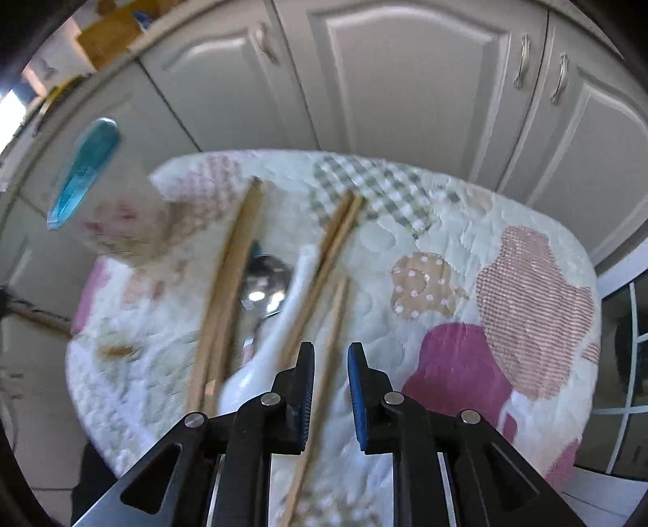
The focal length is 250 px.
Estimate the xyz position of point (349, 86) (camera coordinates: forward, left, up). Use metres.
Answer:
(0.363, -0.043, 0.385)

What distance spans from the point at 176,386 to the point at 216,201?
0.177 metres

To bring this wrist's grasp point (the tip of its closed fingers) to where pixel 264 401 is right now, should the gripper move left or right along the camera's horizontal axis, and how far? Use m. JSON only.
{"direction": "left", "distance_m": 0.022}

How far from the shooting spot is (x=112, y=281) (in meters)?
0.226

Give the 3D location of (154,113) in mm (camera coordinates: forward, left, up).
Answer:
(459, 504, 509)

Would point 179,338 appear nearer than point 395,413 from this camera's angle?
No

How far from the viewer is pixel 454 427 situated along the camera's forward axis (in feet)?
0.210

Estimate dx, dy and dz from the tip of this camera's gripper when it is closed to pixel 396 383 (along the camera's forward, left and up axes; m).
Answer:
(0.010, -0.041, -0.021)

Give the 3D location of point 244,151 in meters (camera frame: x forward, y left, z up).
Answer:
(0.247, 0.096, 0.157)

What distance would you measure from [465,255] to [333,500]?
0.188 m

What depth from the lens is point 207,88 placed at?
423 millimetres

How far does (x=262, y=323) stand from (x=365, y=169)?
153 millimetres

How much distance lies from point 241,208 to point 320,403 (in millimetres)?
174

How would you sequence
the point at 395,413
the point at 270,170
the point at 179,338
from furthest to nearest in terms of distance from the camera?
1. the point at 270,170
2. the point at 179,338
3. the point at 395,413

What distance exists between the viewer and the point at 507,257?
14.9 centimetres

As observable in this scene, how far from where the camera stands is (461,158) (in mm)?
421

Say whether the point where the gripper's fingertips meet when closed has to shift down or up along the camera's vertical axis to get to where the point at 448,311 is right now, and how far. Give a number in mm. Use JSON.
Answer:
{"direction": "up", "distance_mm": 21}

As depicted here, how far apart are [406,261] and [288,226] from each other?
9.5 cm

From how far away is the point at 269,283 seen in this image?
0.528 ft

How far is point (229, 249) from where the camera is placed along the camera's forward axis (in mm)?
192

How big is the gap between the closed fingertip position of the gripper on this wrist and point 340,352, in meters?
0.024

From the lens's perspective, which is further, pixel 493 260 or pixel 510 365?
pixel 493 260

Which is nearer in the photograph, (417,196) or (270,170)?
(417,196)

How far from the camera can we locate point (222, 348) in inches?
6.33

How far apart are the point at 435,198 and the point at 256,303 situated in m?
0.157

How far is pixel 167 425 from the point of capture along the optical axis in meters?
0.151

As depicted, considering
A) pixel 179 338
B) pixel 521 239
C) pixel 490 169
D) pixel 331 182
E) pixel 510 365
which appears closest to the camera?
pixel 510 365
